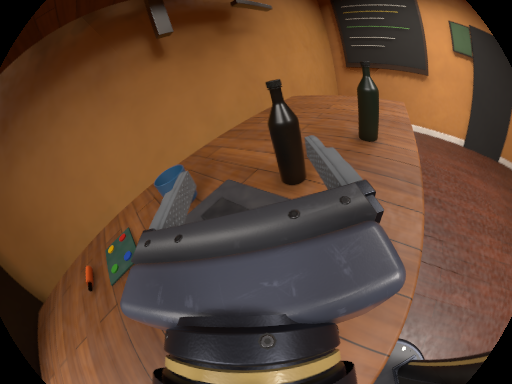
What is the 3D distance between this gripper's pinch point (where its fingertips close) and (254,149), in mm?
482

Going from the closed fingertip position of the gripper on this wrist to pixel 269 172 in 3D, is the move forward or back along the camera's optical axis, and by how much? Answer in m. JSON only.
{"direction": "forward", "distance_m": 0.322}

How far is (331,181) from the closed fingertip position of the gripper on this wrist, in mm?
81

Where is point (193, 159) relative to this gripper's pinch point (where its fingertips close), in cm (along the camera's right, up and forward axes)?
(-27.1, 11.9, 57.1)

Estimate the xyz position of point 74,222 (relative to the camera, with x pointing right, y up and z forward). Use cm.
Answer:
(-94.7, -15.9, 52.2)

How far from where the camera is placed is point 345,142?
49.5 cm

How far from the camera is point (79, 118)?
44.6 centimetres

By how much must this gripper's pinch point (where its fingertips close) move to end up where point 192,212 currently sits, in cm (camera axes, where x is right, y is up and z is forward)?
(-12.5, -7.0, 18.9)

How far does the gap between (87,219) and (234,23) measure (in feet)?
5.365

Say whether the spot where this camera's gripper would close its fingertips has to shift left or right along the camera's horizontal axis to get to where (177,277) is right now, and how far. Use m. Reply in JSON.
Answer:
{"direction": "left", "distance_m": 0.019}

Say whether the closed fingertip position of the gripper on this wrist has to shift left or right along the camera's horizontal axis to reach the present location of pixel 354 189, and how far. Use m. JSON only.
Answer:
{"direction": "right", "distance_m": 0.049}

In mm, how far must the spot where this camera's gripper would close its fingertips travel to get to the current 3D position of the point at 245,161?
419

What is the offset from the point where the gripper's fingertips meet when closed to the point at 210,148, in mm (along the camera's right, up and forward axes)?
(-204, 176, 612)

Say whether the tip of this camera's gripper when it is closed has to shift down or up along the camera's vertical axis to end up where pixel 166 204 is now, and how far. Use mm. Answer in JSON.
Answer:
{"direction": "down", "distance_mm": 36}

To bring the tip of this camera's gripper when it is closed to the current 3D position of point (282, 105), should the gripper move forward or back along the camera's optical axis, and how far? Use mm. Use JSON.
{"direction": "forward", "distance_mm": 146}

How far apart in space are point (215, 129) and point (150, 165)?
1.609 feet

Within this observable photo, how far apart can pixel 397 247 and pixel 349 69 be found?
3335 mm

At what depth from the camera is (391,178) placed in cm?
32.3

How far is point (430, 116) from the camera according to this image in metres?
1.622

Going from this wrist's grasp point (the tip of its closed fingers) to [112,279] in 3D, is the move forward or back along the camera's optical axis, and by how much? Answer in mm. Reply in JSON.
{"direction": "forward", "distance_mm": 144}
